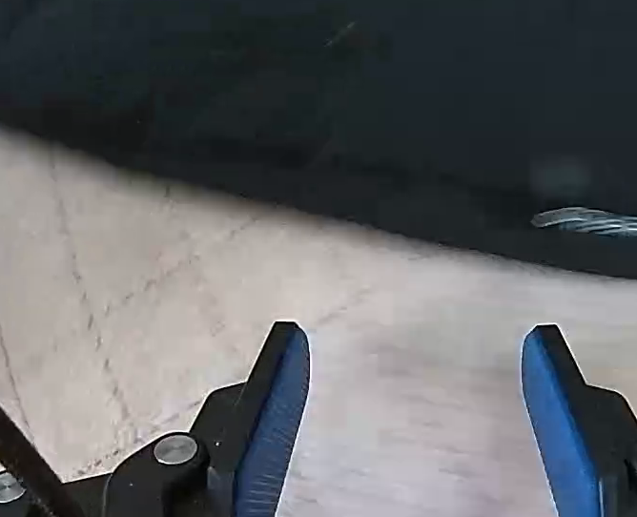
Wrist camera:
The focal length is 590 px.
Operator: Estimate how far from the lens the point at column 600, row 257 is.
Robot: around 13.8 centimetres
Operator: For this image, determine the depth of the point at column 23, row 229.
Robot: around 17.4 centimetres
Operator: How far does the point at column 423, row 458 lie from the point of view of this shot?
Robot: around 13.2 centimetres
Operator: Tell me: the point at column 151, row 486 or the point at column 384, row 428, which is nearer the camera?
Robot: the point at column 151, row 486
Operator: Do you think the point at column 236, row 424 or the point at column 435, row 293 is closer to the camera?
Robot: the point at column 236, row 424
